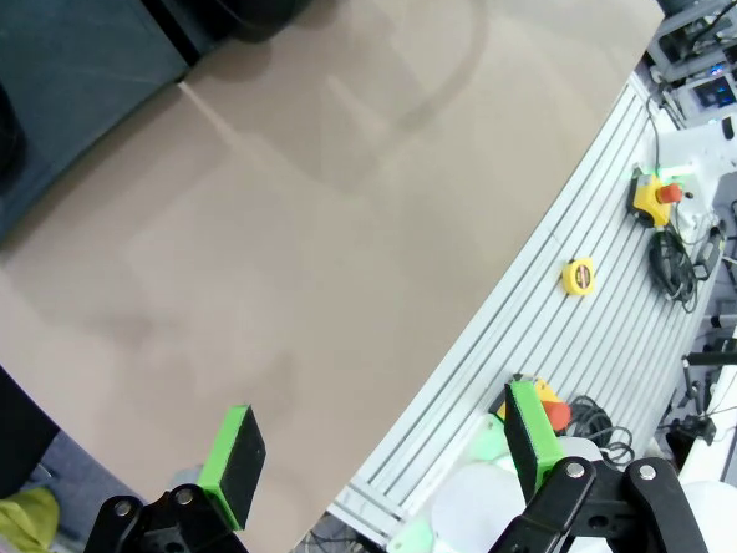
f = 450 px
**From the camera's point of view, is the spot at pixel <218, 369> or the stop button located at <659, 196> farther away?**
The stop button located at <659, 196>

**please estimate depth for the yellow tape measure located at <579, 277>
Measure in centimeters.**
68.2 centimeters

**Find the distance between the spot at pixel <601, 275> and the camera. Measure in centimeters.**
73.4 centimeters

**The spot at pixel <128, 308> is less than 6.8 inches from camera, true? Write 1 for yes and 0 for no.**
0

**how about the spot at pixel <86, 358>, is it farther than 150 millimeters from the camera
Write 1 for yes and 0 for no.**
1

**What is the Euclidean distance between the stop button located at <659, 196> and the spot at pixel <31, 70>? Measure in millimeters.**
926 millimeters

